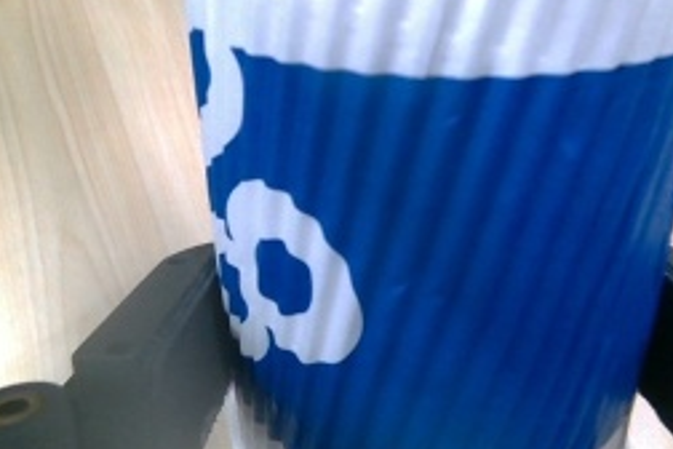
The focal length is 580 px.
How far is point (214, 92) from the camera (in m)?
0.062
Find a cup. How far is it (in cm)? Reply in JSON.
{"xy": [450, 68], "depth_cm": 5.0}
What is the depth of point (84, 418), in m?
0.064
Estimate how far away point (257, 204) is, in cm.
6.2
